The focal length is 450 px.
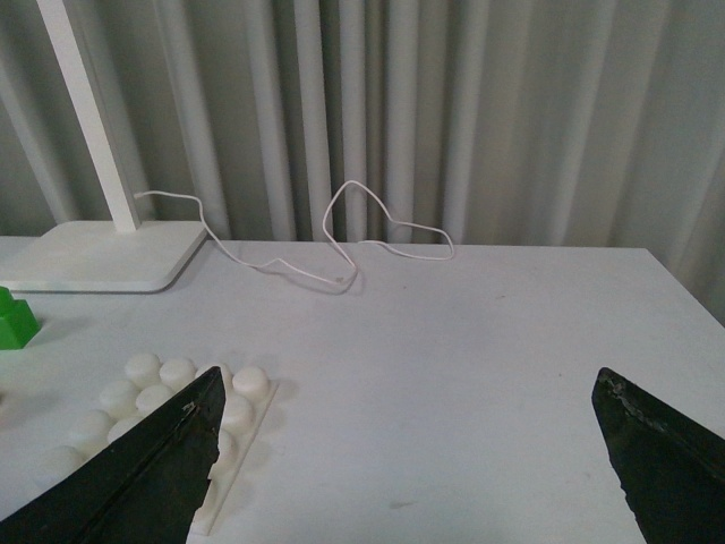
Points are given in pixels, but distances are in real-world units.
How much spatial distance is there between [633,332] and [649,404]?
0.402 metres

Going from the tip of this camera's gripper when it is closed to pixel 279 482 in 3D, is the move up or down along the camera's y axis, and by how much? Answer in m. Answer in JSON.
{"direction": "down", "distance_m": 0.115}

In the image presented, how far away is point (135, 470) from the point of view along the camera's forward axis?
6.8 centimetres

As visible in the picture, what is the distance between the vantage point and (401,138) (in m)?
0.543

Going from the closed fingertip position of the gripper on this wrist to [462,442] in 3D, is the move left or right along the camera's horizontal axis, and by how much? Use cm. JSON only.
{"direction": "right", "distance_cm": 6.5}

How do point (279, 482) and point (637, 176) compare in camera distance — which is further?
point (637, 176)

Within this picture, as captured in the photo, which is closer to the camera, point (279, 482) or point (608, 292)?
point (279, 482)

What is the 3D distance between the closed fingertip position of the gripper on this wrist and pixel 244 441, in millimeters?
260

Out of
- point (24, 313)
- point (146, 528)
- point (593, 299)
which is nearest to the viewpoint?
point (146, 528)

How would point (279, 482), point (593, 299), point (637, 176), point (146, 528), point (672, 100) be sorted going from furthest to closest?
point (637, 176), point (672, 100), point (593, 299), point (279, 482), point (146, 528)

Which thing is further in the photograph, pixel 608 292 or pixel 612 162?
pixel 612 162

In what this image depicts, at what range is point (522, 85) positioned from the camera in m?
0.529

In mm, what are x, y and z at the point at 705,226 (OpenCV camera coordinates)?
(436, -65, 569)

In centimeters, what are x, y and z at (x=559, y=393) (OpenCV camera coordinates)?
(15.9, 9.4, 36.3)

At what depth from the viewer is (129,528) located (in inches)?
2.63

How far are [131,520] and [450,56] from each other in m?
0.552

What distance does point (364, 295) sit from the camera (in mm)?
492

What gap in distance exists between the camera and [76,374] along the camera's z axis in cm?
39.1

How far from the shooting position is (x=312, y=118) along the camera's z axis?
541 mm

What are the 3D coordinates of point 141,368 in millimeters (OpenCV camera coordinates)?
(-179, 74, 361)

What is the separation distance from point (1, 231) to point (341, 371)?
645 millimetres

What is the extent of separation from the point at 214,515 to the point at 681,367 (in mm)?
390

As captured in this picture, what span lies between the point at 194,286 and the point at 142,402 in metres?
0.202

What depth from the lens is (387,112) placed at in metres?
0.536

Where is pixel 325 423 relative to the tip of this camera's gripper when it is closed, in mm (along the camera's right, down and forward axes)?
(-36, 89, 244)

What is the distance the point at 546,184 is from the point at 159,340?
1.625 feet

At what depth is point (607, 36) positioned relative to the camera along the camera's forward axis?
19.01 inches
